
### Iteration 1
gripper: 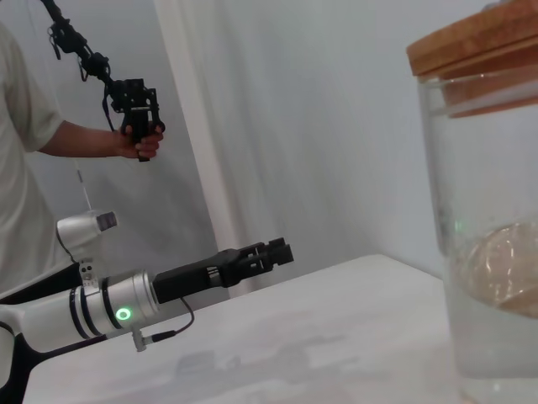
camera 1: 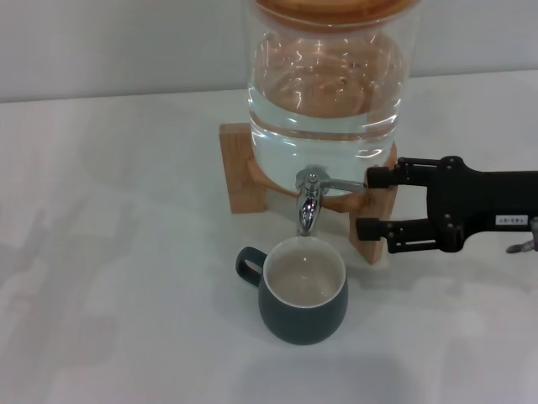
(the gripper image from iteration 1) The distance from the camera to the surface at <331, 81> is 83 cm.
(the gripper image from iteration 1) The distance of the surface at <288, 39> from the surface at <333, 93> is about 17 cm.

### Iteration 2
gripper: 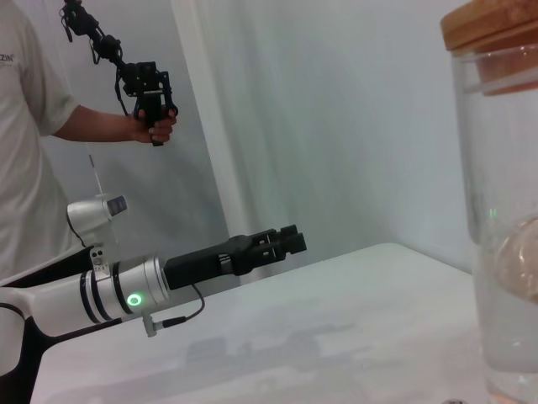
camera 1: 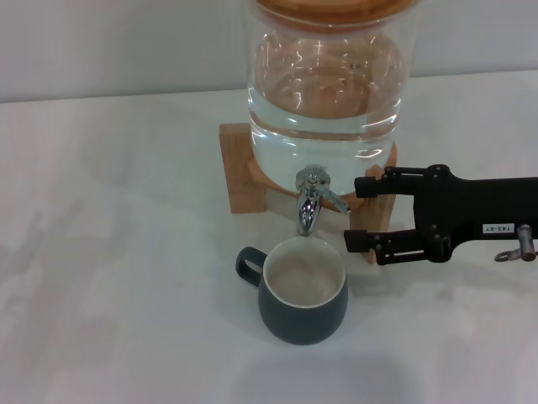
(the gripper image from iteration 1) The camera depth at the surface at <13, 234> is 103 cm.
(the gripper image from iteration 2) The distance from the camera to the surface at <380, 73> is 73 cm.
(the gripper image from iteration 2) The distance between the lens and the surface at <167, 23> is 153 cm.
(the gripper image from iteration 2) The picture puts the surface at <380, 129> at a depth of 76 cm.
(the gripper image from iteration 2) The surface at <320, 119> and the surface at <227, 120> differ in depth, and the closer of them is the surface at <320, 119>.
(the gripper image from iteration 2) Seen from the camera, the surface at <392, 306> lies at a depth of 62 cm.
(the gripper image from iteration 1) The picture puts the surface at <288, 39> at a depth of 92 cm.
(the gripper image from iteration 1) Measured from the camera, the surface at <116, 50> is 155 cm away.
